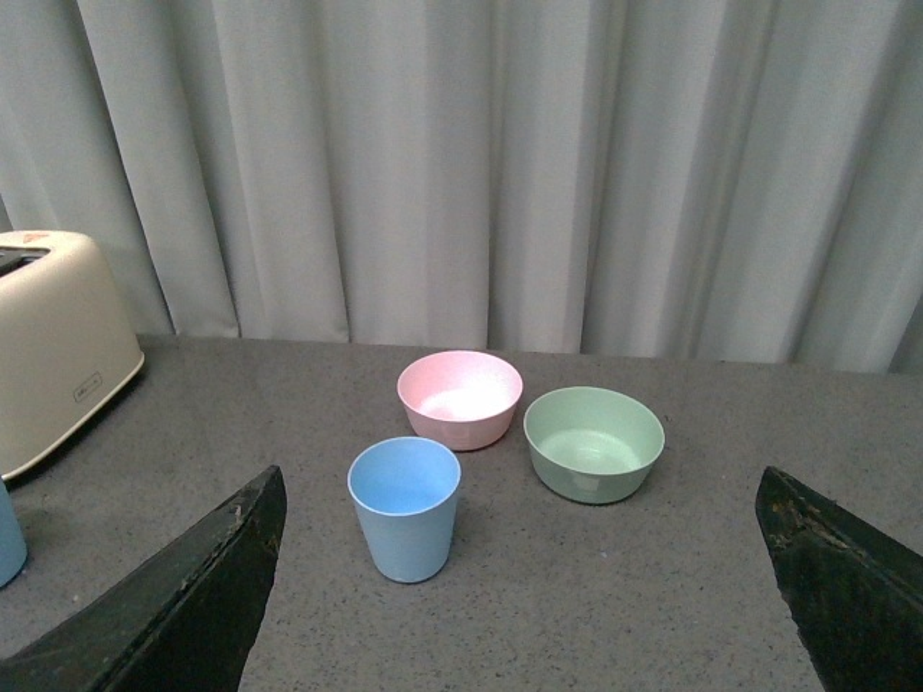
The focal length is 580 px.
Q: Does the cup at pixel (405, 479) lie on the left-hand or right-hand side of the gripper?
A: Left
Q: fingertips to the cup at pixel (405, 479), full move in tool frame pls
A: Left by 0.051 m, down by 0.230 m, forward by 0.251 m
